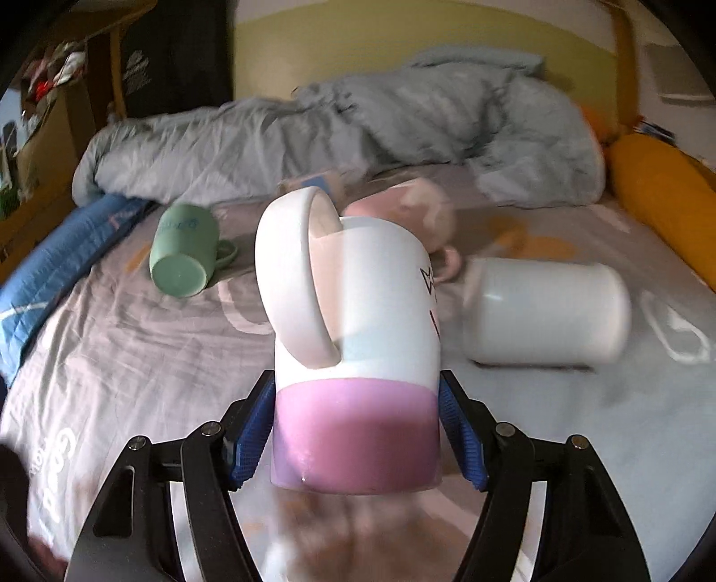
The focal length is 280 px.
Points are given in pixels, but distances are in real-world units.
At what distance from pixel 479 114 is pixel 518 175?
0.223 metres

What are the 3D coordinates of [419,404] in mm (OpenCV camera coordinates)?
(20, 33, 83)

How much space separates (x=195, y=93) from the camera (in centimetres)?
62.1

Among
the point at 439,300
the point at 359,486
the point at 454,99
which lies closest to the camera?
the point at 359,486

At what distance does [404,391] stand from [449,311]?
16.2 centimetres

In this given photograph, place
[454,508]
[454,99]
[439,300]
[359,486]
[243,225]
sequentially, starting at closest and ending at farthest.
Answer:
[359,486], [454,508], [439,300], [243,225], [454,99]

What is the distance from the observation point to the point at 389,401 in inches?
2.98

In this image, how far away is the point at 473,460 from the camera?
6.8 centimetres

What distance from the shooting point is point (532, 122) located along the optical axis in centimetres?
45.7

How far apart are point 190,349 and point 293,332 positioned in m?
0.199

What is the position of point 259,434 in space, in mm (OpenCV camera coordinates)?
(-34, 46, 82)

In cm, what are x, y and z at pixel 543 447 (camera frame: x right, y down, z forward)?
(6.1, 4.8, 6.5)

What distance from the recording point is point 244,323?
0.240 metres

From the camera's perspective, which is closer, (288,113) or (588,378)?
(588,378)

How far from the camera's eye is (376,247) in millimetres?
102

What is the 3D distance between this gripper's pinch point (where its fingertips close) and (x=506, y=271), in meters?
0.111

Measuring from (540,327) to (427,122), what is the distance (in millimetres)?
498

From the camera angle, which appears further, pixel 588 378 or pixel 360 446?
pixel 588 378

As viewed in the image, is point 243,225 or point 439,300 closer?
point 439,300

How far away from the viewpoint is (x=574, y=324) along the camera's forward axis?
0.437ft

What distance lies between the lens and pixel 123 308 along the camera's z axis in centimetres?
25.7

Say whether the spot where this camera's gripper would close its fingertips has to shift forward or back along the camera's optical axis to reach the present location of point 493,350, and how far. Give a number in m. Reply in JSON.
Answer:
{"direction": "forward", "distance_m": 0.031}

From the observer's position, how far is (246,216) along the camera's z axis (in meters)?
0.430

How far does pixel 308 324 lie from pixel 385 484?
0.174 ft

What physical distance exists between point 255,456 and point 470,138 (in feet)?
2.196

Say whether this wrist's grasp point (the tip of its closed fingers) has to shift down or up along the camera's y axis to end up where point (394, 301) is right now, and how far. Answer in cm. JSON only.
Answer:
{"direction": "up", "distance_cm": 3.7}

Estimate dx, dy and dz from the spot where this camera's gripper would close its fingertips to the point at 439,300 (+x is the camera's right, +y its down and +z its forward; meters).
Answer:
(0.072, -0.038, 0.109)
